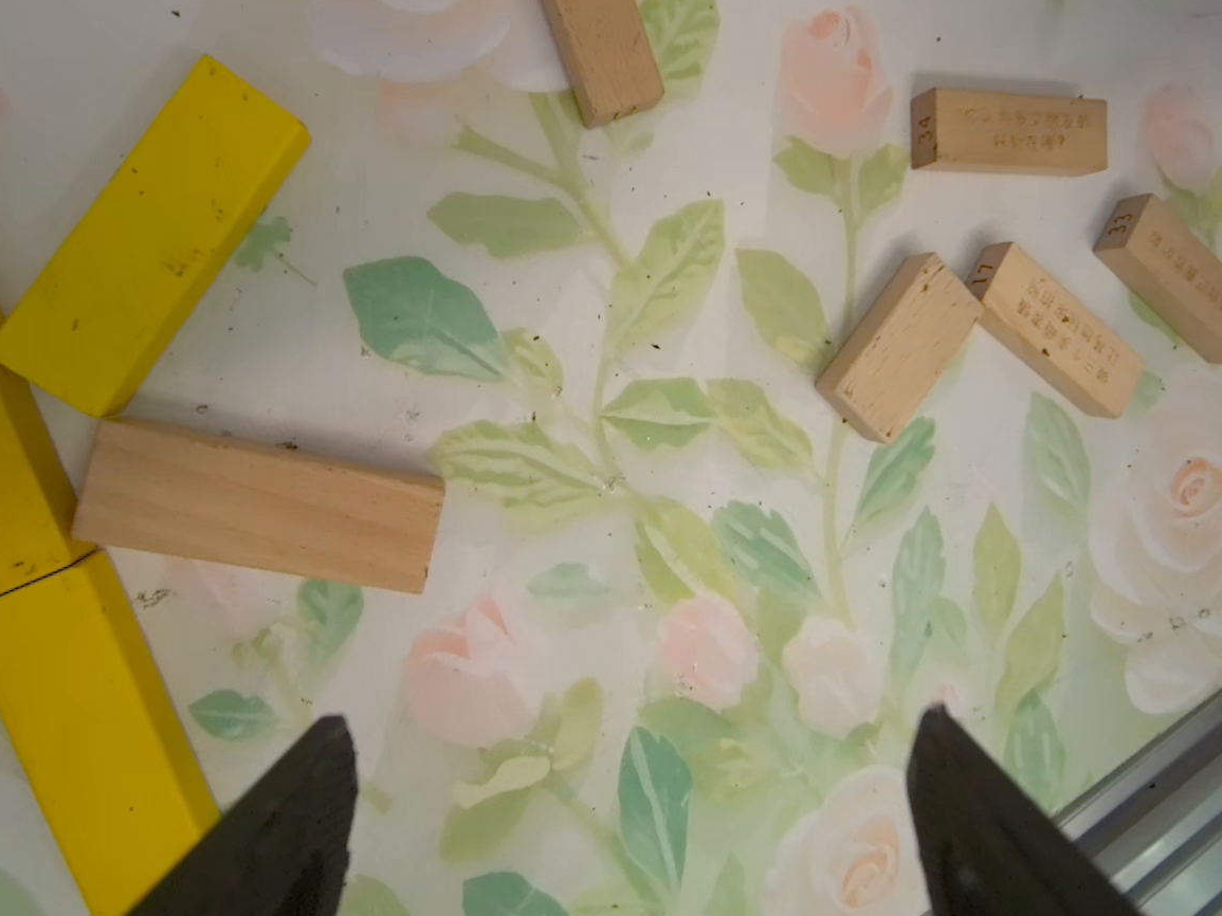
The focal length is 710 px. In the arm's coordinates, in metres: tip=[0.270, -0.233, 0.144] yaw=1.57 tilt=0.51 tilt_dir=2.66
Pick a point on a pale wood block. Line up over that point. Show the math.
Pale wood block: at (201, 497)
Where the gripper would land: (535, 518)
Error right in the image ≈ -0.089 m
Error up in the image ≈ 0.015 m
Image right, in the arm's axes = (cos(yaw), sin(yaw)) = (cos(1.57), sin(1.57)) = (0.001, 1.000)
Image up, in the arm's axes = (-sin(yaw), cos(yaw)) = (-1.000, 0.001)
Move = error right × image right + error up × image up = -0.089 × (0.001, 1.000) + 0.015 × (-1.000, 0.001) = (-0.015, -0.089) m
New position = tip + move = (0.270, -0.233) + (-0.015, -0.089) = (0.255, -0.322) m
Distance to move = √((-0.015)² + (-0.089)²) = 0.090 m
Lined up before the move (within 0.02 m)? 0.090 ≥ 0.02, so no
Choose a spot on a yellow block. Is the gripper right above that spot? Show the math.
Yellow block: at (103, 312)
Where the gripper would land: (535, 518)
Error right in the image ≈ -0.111 m
Error up in the image ≈ 0.061 m
Image right, in the arm's axes = (cos(yaw), sin(yaw)) = (cos(1.57), sin(1.57)) = (0.001, 1.000)
Image up, in the arm's axes = (-sin(yaw), cos(yaw)) = (-1.000, 0.001)
Move = error right × image right + error up × image up = -0.111 × (0.001, 1.000) + 0.061 × (-1.000, 0.001) = (-0.061, -0.111) m
New position = tip + move = (0.270, -0.233) + (-0.061, -0.111) = (0.209, -0.344) m
Distance to move = √((-0.061)² + (-0.111)²) = 0.127 m
Lined up (within 0.02 m)? 0.127 ≥ 0.02, so no
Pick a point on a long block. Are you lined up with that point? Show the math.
Long block: at (60, 652)
Where the gripper would land: (535, 518)
Error right in the image ≈ -0.121 m
Error up in the image ≈ -0.020 m
Image right, in the arm's axes = (cos(yaw), sin(yaw)) = (cos(1.57), sin(1.57)) = (0.001, 1.000)
Image up, in the arm's axes = (-sin(yaw), cos(yaw)) = (-1.000, 0.001)
Move = error right × image right + error up × image up = -0.121 × (0.001, 1.000) + (-0.020) × (-1.000, 0.001) = (0.020, -0.121) m
New position = tip + move = (0.270, -0.233) + (0.020, -0.121) = (0.290, -0.354) m
Distance to move = √(0.020² + (-0.121)²) = 0.123 m
Lined up (within 0.02 m)? 0.123 ≥ 0.02, so no
